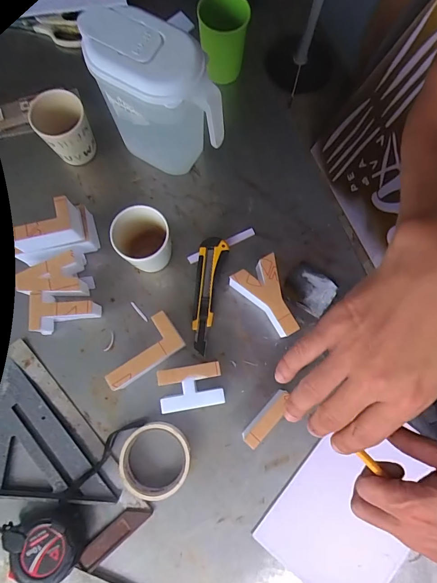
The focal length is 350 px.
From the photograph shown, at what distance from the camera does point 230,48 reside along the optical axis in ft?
1.70

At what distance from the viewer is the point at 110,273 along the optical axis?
1.750 feet

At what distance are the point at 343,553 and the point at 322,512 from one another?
54 millimetres

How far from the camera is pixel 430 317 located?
0.666 ft

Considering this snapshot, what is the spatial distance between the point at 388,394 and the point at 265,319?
0.984 feet

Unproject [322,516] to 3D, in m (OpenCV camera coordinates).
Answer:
(0.137, 0.297, 0.462)

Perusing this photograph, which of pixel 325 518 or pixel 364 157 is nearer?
pixel 325 518

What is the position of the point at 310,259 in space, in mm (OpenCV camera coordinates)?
(138, -48, 527)

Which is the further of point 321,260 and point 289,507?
point 321,260

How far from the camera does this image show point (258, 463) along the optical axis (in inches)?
18.61

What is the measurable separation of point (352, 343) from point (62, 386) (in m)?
0.42

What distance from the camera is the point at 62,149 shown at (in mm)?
511

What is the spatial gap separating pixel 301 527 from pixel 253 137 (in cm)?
129.7

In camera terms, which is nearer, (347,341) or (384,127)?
(347,341)

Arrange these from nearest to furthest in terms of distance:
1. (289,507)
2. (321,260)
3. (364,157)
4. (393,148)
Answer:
(289,507) → (321,260) → (393,148) → (364,157)

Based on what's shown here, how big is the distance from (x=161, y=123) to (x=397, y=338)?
1.206ft

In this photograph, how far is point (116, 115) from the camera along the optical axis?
476 mm

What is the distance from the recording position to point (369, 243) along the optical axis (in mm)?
1253

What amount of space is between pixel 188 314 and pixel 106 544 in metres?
0.31

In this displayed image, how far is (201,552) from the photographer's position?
454mm

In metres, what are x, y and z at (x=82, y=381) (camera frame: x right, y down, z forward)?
(-0.193, 0.128, 0.498)

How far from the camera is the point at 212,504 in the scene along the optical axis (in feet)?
1.52

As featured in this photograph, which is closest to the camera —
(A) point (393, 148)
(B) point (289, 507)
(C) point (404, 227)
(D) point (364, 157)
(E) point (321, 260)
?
(C) point (404, 227)
